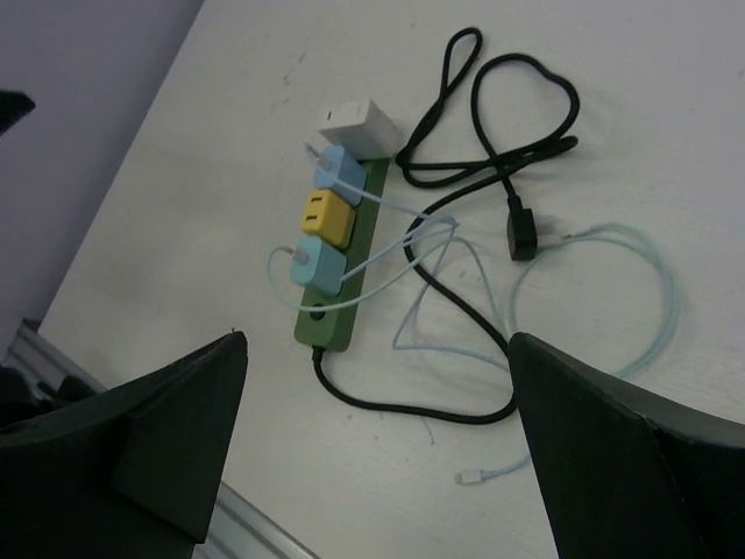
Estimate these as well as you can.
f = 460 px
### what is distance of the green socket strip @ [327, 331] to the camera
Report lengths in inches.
Estimated at 16 inches.

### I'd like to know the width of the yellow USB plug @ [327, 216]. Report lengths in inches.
About 2 inches across.

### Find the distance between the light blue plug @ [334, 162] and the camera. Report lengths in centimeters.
41 centimeters.

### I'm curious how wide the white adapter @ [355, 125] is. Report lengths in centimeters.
6 centimeters, roughly.

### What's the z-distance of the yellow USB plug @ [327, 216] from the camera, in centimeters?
That's 39 centimeters.

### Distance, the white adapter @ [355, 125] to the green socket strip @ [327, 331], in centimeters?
Just about 18 centimeters.

